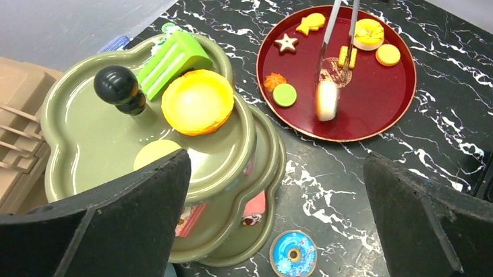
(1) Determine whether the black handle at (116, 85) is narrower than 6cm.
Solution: yes
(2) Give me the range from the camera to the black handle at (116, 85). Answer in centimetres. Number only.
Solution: 20.6
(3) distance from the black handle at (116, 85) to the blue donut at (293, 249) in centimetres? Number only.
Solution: 33.9
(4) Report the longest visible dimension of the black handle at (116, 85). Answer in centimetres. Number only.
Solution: 4.1
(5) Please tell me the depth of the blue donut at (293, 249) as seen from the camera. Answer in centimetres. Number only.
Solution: 43.0
